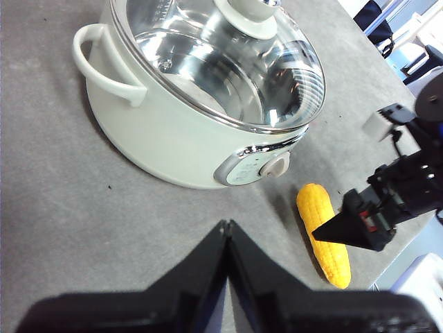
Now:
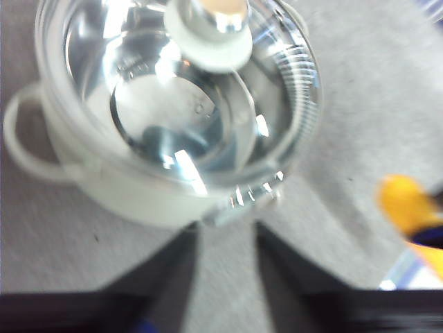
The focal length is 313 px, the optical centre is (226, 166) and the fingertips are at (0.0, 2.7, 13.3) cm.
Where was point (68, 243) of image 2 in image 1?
[83, 185]
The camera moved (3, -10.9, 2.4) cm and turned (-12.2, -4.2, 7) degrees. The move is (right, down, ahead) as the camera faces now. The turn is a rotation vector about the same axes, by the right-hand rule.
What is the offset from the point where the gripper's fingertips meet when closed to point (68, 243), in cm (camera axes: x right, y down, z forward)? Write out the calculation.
In image 1: (83, 185)
Lens distortion: small
With the camera's turn undone = (83, 185) rotated by (12.2, 4.2, -7) degrees = (109, 134)
Disparity in y = 134 - 243 = -109 px
Pixels from centre = 134 - 166 = -32 px
Depth = (focal length × move down - pixels from centre × move ahead) / disparity = (313 × (-10.9) - (-32) × 2.4) / (-109) = (-3411.7 - (-76.8)) / (-109) = -3334.9 / (-109) = 30.6 cm
Right of the camera ≈ -15.3 cm
Down from the camera ≈ 7.4 cm
Offset = (right, down, depth) - fingertips = (-15.3, 7.4, 30.6) - (0.0, 2.7, 13.3) = (-15.3, 4.7, 17.3) cm
Is that point where the fingertips would close? no
